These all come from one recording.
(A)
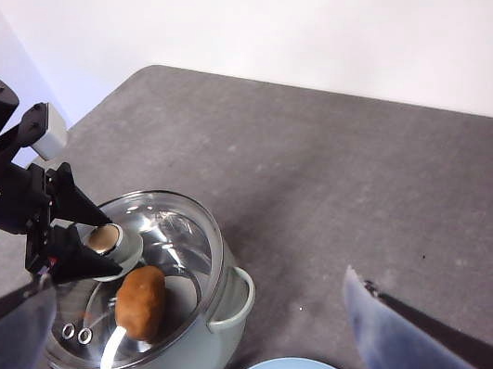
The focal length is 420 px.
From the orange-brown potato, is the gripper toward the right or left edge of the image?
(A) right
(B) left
A

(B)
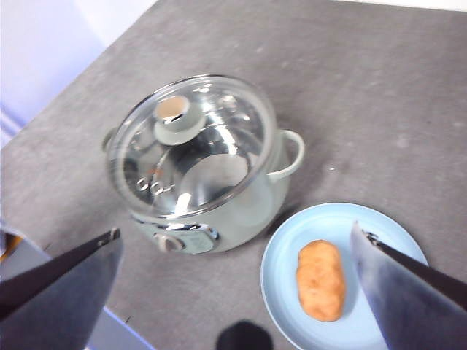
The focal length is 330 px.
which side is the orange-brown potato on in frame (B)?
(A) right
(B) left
A

